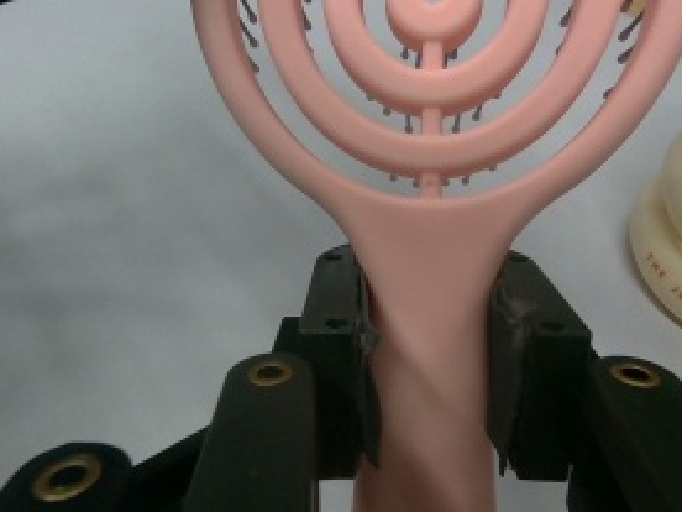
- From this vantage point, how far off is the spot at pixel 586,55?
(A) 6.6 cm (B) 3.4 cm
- A
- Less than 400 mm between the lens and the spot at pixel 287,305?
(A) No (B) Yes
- B
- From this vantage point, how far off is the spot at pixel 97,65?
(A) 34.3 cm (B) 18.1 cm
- A
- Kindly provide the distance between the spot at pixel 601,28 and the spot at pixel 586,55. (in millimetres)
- 4 mm
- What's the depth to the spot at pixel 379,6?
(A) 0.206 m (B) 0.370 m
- B
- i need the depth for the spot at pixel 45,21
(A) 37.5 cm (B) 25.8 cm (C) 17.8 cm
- A
